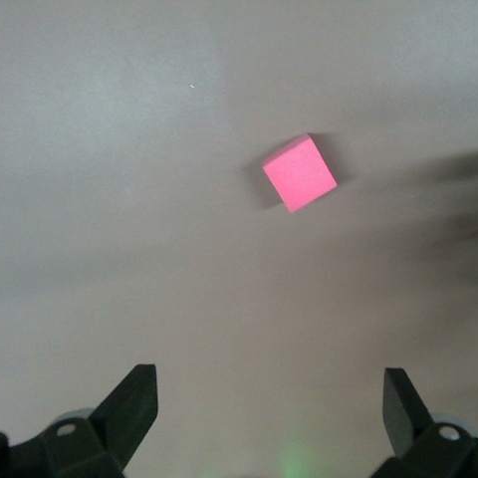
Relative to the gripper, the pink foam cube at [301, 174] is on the right.
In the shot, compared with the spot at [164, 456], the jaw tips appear higher.
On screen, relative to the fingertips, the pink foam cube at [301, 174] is higher.
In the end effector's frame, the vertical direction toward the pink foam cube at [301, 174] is up.
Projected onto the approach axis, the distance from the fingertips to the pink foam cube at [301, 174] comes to 25.7 cm.
